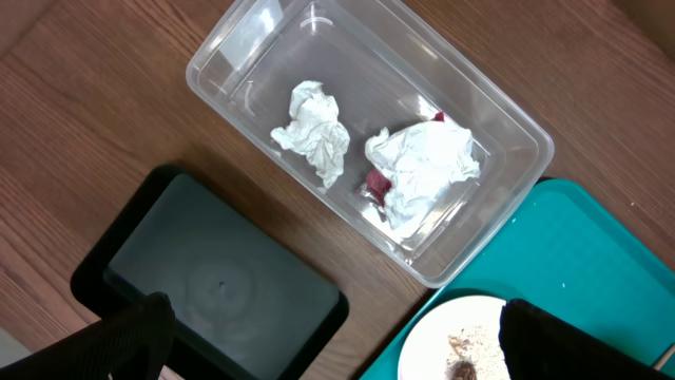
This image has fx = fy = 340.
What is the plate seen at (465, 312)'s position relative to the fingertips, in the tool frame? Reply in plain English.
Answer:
Estimate: 15.5 cm to the right, 24.5 cm down and 23.8 cm forward.
